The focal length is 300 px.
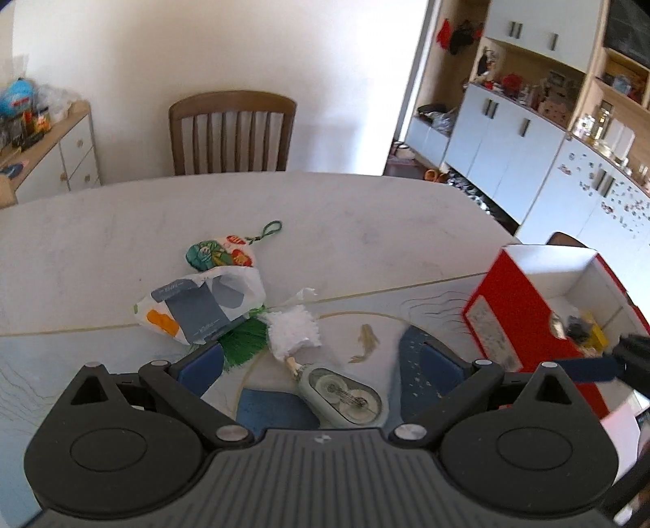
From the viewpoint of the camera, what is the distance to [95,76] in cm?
66.8

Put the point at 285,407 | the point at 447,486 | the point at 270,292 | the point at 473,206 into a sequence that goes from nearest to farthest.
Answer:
the point at 447,486, the point at 285,407, the point at 270,292, the point at 473,206

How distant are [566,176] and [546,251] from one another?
1810 millimetres

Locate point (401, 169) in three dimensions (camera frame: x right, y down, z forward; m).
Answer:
(0.732, -0.928, 2.634)

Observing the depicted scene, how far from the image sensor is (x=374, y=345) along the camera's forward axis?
302 mm

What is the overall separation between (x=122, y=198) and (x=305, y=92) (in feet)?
2.925

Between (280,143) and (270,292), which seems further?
(280,143)

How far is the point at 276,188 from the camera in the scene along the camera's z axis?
0.491 meters

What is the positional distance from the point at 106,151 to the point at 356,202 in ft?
3.334

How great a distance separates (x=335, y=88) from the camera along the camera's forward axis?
41.92 inches

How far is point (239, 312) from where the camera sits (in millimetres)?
249

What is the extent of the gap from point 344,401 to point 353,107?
3.991 feet

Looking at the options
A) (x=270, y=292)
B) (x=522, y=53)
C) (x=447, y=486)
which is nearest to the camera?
(x=447, y=486)

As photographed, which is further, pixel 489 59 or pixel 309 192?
pixel 489 59

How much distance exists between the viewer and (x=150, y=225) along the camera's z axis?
375mm

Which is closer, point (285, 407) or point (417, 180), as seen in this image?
point (285, 407)

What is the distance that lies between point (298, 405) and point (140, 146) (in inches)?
44.30

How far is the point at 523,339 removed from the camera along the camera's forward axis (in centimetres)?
25.2

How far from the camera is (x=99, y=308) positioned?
0.872ft

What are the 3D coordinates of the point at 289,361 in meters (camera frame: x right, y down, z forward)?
(-0.028, 0.081, 0.259)

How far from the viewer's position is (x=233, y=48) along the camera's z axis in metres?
0.818

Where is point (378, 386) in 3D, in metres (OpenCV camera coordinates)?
(0.053, 0.108, 0.268)

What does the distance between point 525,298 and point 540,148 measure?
2.044m
